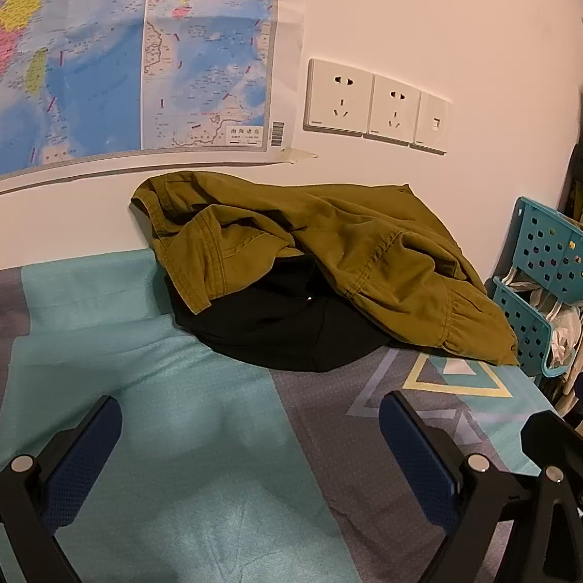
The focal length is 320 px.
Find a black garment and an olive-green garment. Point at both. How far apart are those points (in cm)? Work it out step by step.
Black garment: pixel (274, 323), depth ~ 27.3 cm
Olive-green garment: pixel (325, 251), depth ~ 29.3 cm
Gap in the image plane ~ 8.4 cm
Depth gap = 29.3 - 27.3 = 2.0 cm
Total distance = sqrt(gap in the image plane**2 + depth gap**2) = sqrt(8.4**2 + 2.0**2) = 8.6 cm
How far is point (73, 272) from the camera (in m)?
0.317
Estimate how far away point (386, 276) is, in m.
0.282
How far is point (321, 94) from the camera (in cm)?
30.5
